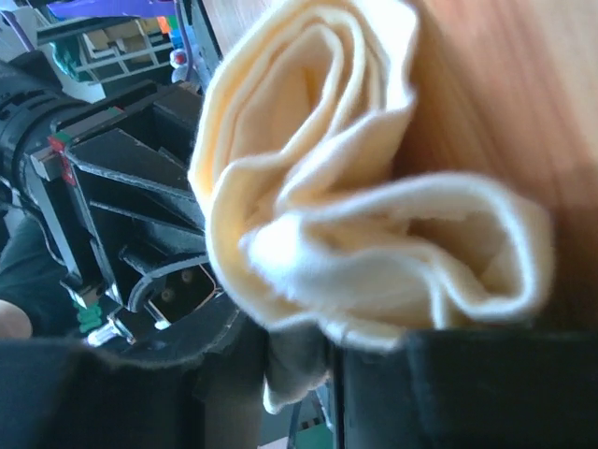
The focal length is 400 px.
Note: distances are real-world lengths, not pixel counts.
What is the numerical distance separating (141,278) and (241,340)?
4.80 inches

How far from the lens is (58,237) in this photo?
0.582 ft

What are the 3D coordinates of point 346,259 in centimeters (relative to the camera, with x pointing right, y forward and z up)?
(0.8, 6.8, -0.6)

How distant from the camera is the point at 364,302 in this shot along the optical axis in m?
0.07

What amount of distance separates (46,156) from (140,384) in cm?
13.4

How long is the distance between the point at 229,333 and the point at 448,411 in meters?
0.06

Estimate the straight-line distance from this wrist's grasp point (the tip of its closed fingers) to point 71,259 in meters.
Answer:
0.11

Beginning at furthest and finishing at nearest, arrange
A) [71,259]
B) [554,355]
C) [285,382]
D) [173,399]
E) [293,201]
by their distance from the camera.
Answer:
1. [71,259]
2. [285,382]
3. [293,201]
4. [173,399]
5. [554,355]

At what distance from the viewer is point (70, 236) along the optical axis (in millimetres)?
177

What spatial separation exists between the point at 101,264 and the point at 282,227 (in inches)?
5.62

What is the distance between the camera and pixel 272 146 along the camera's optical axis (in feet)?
0.29

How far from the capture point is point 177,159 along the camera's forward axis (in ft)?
0.52

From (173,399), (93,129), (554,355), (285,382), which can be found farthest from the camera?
(93,129)

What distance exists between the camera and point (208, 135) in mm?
87

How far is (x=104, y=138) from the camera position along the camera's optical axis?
0.494 ft

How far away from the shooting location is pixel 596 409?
0.095 ft

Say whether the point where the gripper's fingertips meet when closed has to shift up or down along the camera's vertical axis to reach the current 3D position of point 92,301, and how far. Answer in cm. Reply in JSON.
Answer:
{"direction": "down", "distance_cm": 2.1}

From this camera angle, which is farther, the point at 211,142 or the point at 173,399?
the point at 211,142

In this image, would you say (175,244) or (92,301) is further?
(92,301)

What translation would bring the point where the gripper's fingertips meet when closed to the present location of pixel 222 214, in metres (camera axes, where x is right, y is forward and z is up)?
(-0.015, -0.068, 0.019)

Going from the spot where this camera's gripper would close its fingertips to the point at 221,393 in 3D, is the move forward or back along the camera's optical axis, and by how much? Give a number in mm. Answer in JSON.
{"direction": "back", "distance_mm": 75}

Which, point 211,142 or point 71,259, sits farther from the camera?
point 71,259

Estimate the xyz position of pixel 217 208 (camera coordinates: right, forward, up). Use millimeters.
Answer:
(-16, 81, 3)

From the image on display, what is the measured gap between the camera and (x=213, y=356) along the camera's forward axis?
2.74 inches

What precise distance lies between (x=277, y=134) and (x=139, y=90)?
0.385 feet

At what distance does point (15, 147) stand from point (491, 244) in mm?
205

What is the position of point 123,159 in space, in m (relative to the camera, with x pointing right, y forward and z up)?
(-0.062, 0.145, 0.023)
